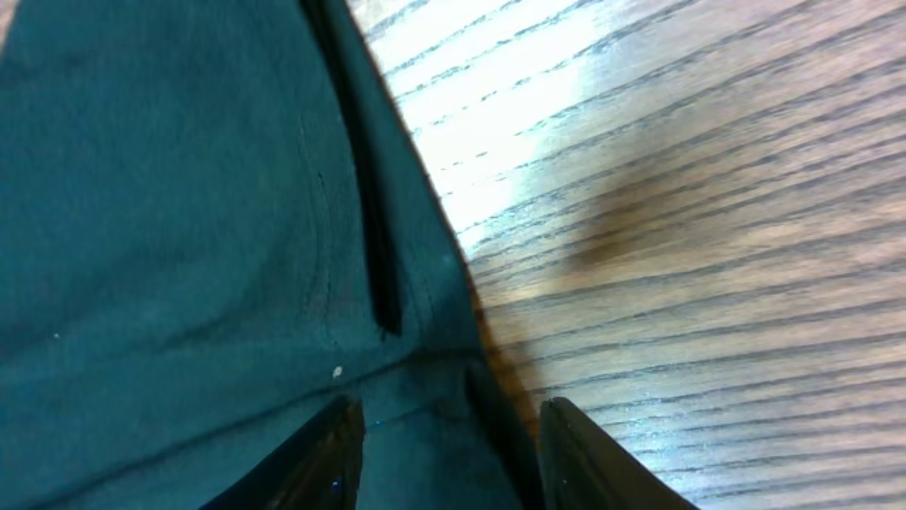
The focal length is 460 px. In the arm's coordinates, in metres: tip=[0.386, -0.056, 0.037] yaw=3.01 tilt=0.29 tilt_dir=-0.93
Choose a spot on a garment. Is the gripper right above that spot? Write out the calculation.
Garment: at (234, 288)
Where the gripper would land: (479, 338)
Gap right in the image ≈ -0.078 m
Gap up in the image ≈ 0.011 m
Image right, in the arm's axes = (cos(yaw), sin(yaw)) = (cos(3.01), sin(3.01)) = (-0.991, 0.131)
Image up, in the arm's axes = (-sin(yaw), cos(yaw)) = (-0.131, -0.991)
Move = gap right × image right + gap up × image up = -0.078 × (-0.991, 0.131) + 0.011 × (-0.131, -0.991) = (0.076, -0.021) m
Target = tip + move = (0.386, -0.056) + (0.076, -0.021) = (0.462, -0.077) m
Distance to move = √(0.076² + (-0.021)²) = 0.079 m
Lined up (within 0.02 m)? 0.079 ≥ 0.02, so no
